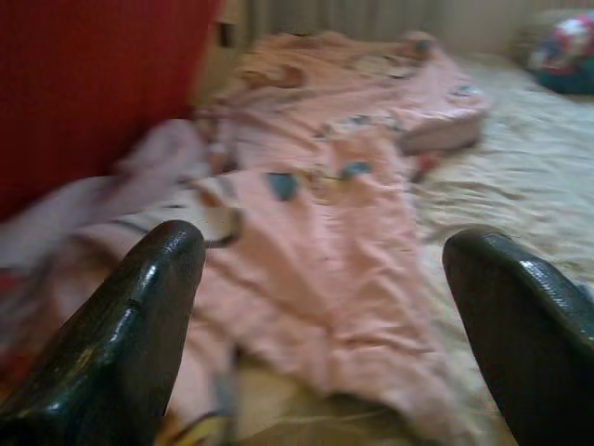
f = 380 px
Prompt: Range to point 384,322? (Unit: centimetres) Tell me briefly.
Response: Point 384,322 lies at roughly 31.8 cm from the camera.

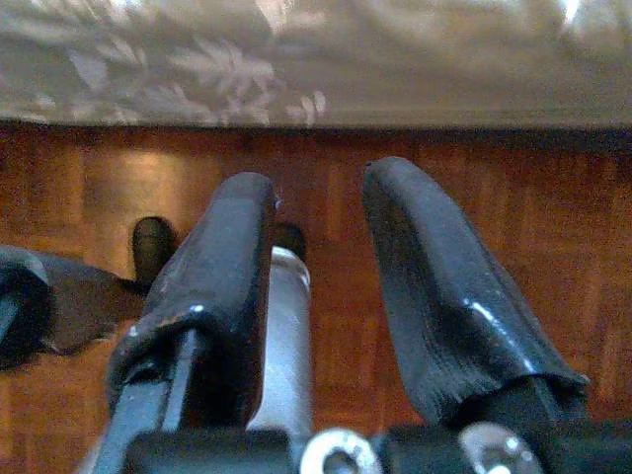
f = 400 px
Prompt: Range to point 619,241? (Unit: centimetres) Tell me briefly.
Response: Point 619,241 lies at roughly 71.3 cm from the camera.

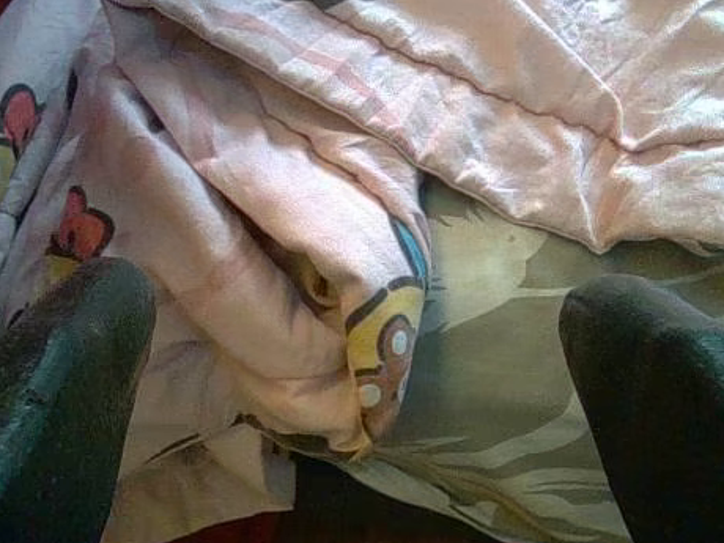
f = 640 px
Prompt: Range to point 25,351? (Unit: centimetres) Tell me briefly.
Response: Point 25,351 lies at roughly 6.7 cm from the camera.

